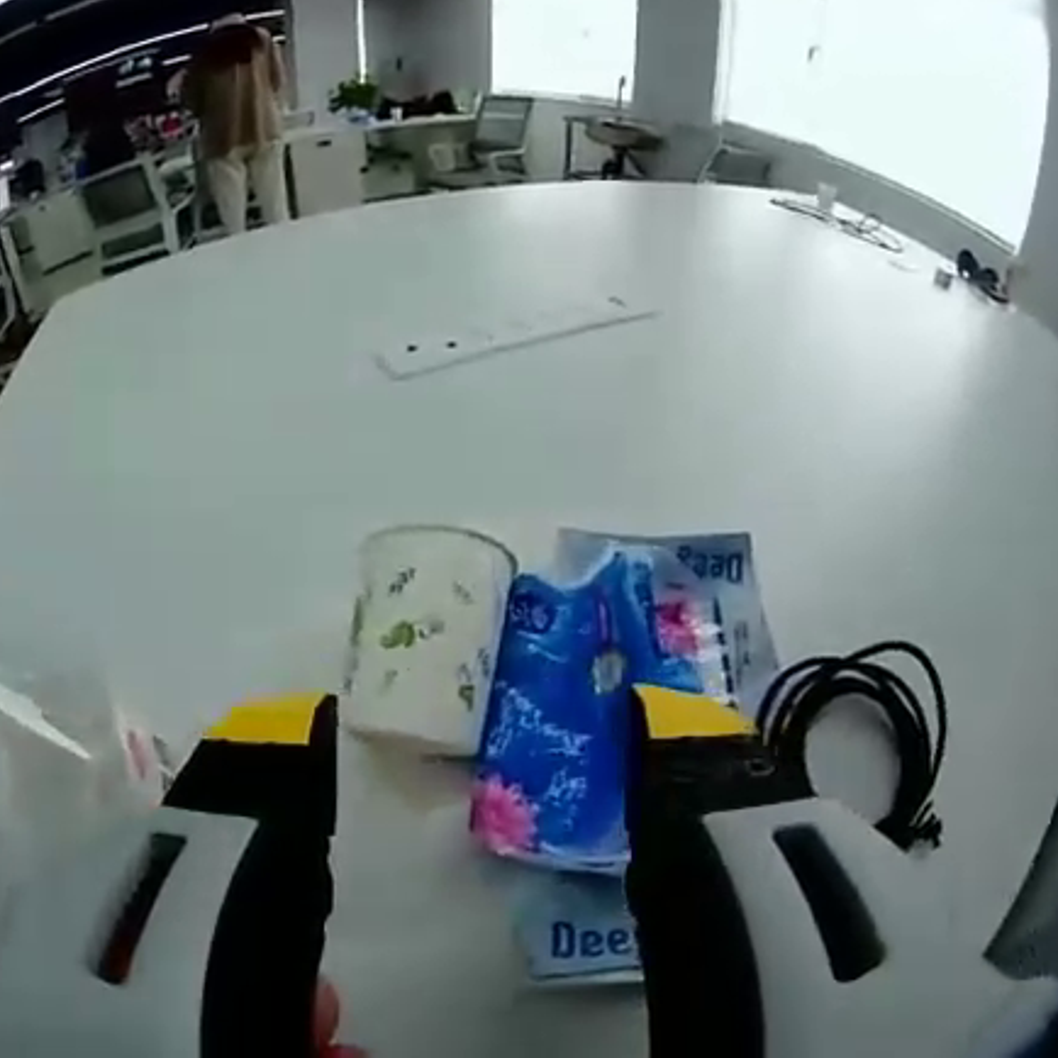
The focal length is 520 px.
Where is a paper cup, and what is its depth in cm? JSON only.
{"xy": [435, 581], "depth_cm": 17.9}
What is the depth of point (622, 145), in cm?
240.4
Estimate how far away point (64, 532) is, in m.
0.269
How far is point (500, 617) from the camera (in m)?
0.188
